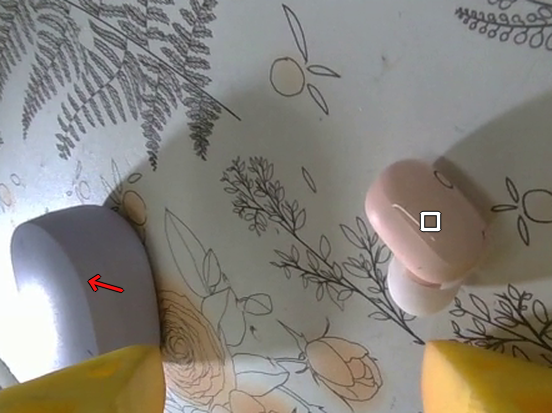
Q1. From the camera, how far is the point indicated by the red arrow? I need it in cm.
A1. 12.6 cm

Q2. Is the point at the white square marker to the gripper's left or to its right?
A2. right

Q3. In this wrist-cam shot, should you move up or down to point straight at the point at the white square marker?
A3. up

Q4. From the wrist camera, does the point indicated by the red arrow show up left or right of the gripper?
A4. left

